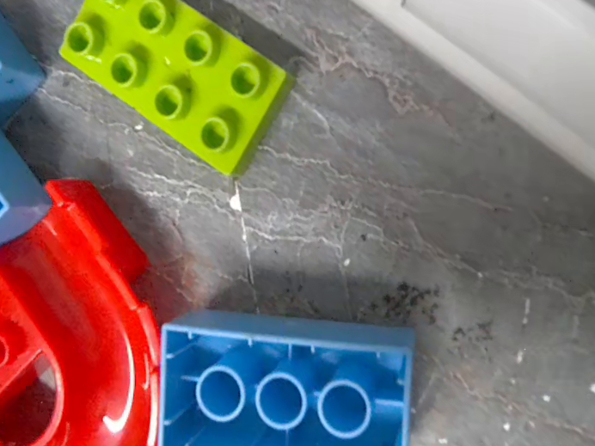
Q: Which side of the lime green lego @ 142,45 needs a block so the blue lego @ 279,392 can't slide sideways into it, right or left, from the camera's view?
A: right
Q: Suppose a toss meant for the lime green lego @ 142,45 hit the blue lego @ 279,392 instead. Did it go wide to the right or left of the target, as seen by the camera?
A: right
